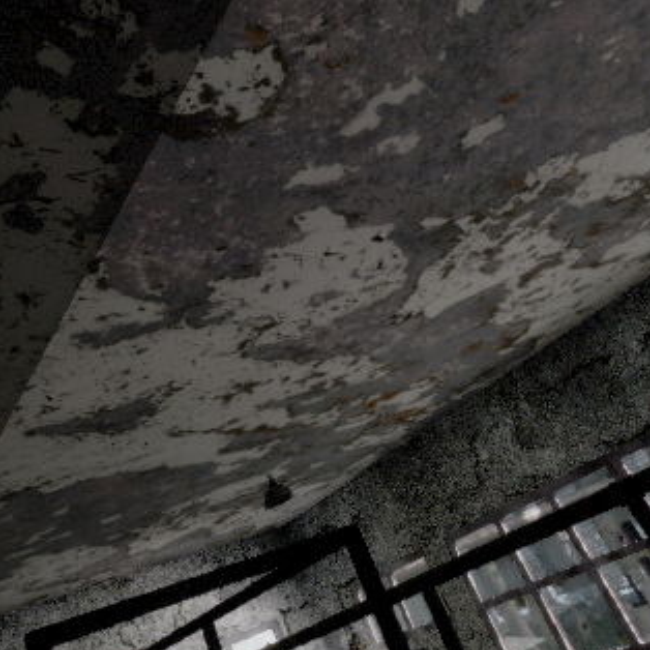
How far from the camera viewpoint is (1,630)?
13588 mm

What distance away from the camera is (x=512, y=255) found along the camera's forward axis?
7.50 m

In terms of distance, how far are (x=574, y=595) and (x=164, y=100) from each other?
136 ft

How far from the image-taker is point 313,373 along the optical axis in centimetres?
832

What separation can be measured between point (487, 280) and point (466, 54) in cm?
416

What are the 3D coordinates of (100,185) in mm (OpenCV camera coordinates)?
(-1306, -806, 3642)

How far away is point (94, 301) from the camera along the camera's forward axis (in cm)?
475

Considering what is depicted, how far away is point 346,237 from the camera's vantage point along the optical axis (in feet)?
18.1

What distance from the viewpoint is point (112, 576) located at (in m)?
14.9

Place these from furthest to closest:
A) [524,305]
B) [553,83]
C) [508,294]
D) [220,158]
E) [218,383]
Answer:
[524,305] > [508,294] > [218,383] > [553,83] > [220,158]

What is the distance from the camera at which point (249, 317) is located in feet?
20.1

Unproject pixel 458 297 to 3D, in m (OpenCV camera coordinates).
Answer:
(1.50, -0.38, 7.99)

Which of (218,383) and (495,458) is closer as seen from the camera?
(218,383)

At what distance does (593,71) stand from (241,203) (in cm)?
273

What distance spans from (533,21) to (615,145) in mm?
2485

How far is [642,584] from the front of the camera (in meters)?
36.9

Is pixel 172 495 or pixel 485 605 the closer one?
pixel 172 495

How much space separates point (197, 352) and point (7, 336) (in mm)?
1998

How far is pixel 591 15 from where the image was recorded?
418cm

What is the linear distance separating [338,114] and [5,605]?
1276cm

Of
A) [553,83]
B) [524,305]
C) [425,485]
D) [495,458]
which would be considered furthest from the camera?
[425,485]

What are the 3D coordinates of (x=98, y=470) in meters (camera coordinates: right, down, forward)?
(-2.79, 1.72, 8.26)

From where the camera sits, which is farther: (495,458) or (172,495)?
(495,458)
